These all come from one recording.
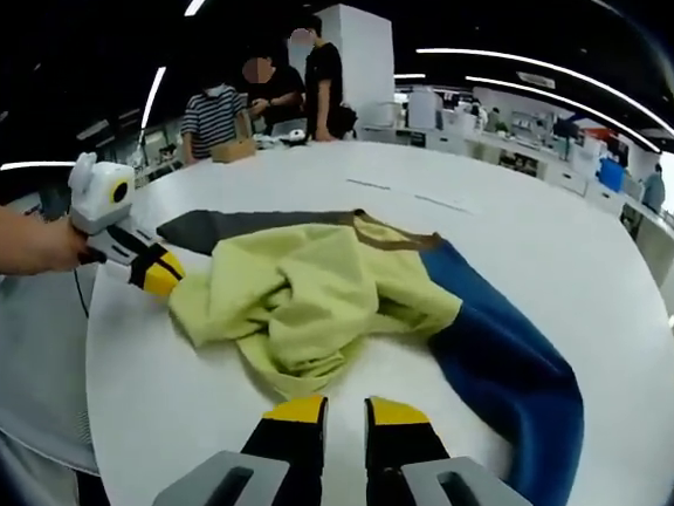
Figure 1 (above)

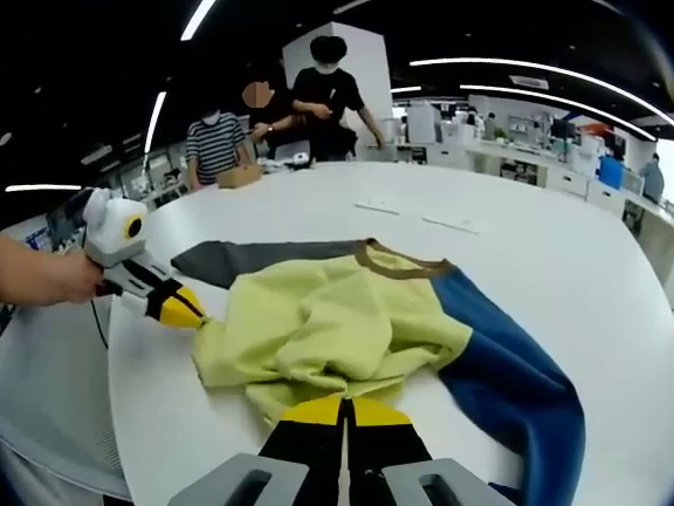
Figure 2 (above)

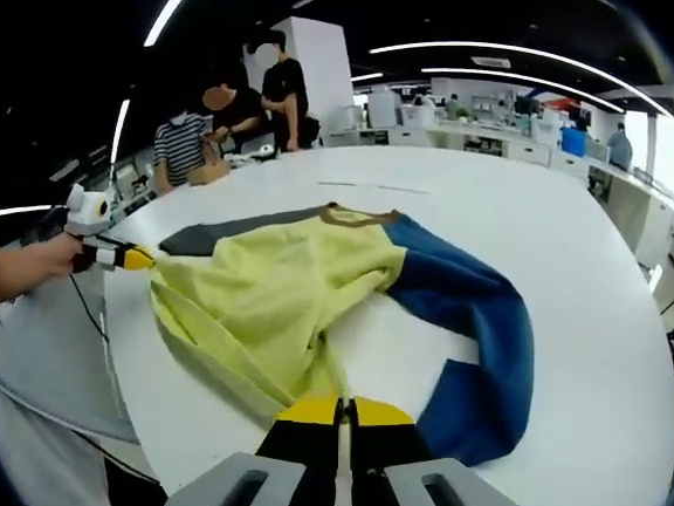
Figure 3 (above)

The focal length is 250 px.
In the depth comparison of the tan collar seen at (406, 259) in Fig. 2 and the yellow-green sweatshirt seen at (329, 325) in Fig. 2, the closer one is the yellow-green sweatshirt.
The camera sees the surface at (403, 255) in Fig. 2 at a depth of 327 mm.
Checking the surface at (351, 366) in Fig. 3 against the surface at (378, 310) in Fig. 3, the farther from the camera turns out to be the surface at (378, 310) in Fig. 3.
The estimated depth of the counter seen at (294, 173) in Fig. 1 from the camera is 641 mm.
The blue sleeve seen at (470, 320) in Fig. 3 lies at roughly 174 mm from the camera.
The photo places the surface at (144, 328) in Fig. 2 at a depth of 270 mm.
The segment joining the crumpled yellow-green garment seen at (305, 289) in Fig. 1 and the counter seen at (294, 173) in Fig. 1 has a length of 543 mm.
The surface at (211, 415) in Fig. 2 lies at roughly 156 mm from the camera.
